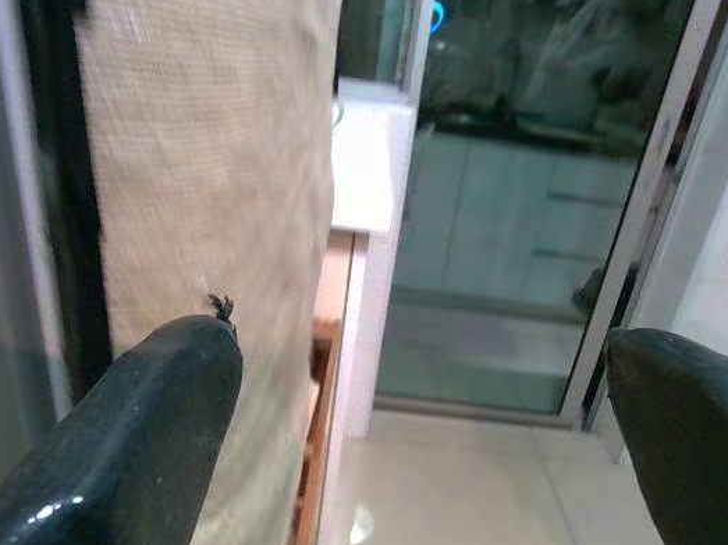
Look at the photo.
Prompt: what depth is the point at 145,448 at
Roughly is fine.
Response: around 6 centimetres

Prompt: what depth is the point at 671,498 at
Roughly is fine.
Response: around 8 centimetres

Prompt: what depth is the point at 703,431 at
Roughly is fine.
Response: around 7 centimetres

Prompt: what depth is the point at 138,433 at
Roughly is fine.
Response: around 6 centimetres

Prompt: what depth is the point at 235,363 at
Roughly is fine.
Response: around 10 centimetres

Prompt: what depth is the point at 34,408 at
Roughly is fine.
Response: around 14 centimetres

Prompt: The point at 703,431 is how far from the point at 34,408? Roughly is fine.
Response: around 14 centimetres

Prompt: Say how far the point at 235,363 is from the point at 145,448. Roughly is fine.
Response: around 3 centimetres

